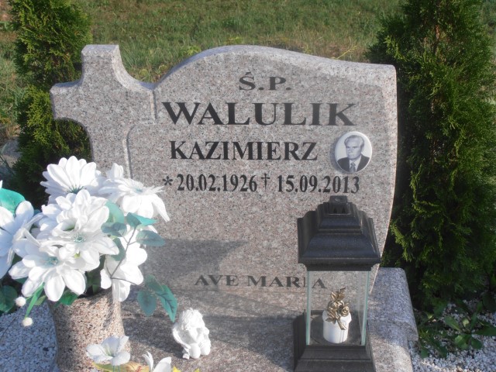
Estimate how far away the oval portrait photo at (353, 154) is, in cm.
178.0
